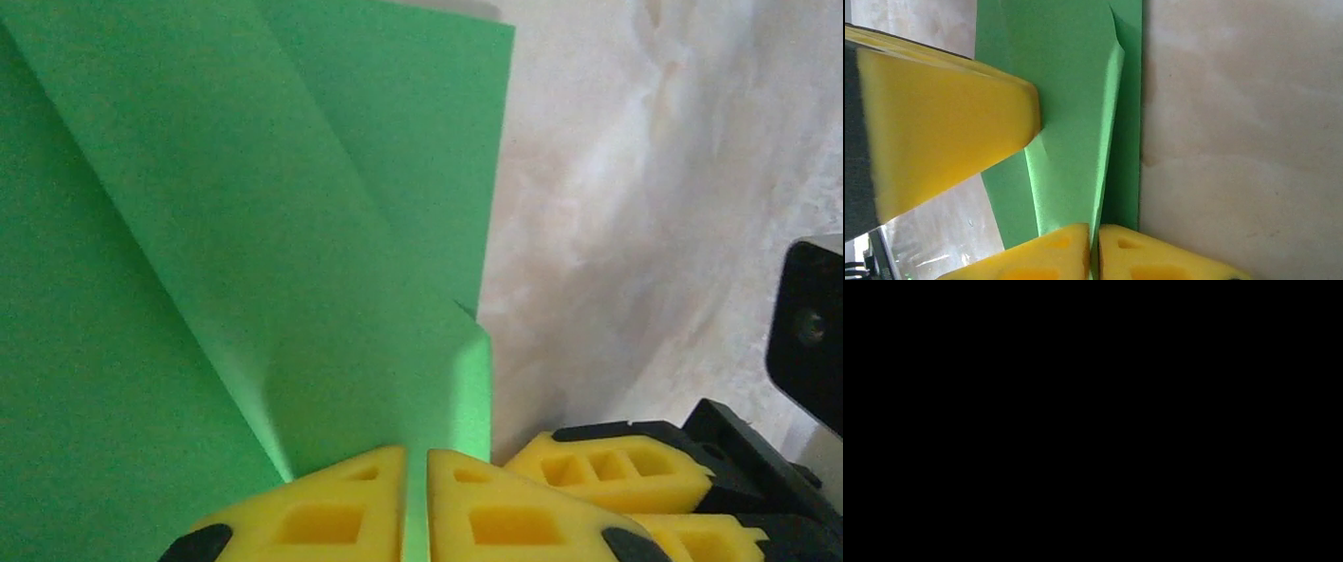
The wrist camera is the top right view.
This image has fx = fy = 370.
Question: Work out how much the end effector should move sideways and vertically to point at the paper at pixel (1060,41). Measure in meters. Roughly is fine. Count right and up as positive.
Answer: [-0.01, +0.04]

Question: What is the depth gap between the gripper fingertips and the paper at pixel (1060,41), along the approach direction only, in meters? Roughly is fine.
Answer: 0.03

